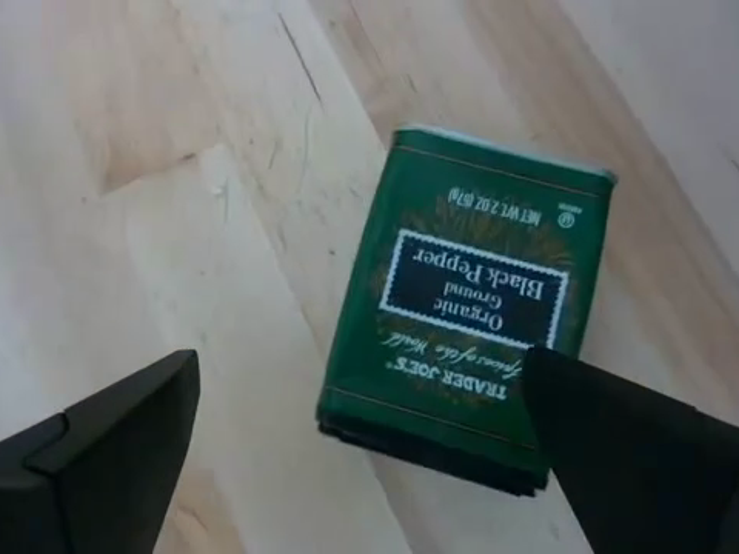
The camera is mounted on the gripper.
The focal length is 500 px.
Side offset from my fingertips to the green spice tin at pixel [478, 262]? Right by 0.030 meters
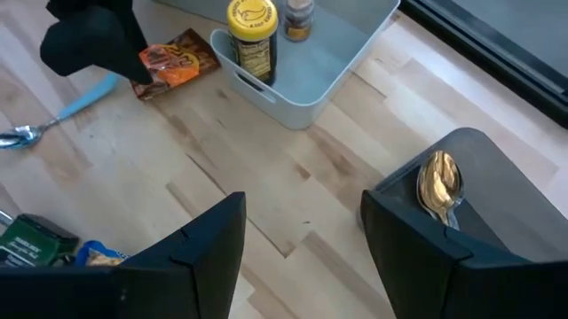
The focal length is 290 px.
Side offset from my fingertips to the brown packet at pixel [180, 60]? Left by 0.141 meters
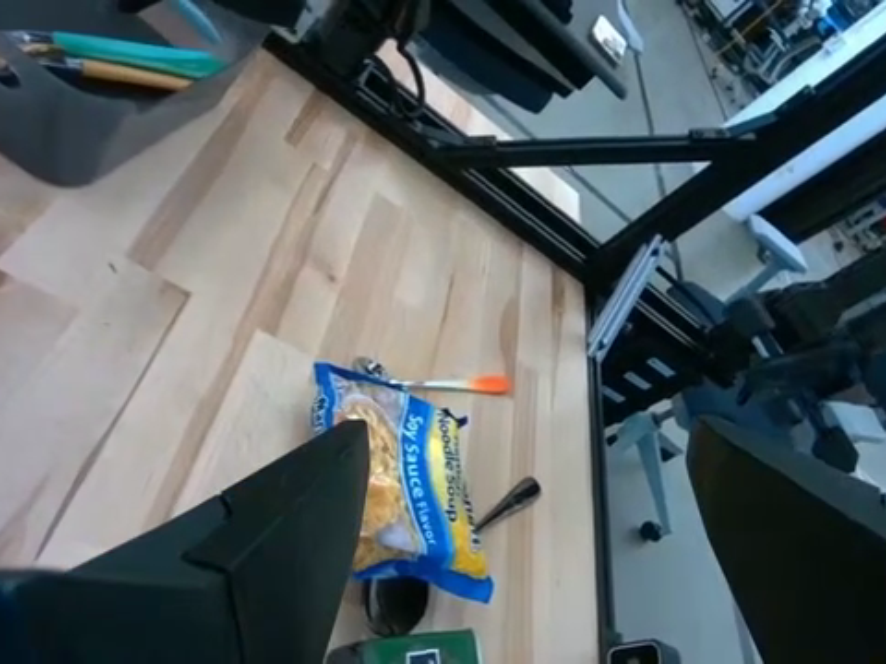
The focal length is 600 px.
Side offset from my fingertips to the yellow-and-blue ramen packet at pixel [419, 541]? Left by 0.042 meters
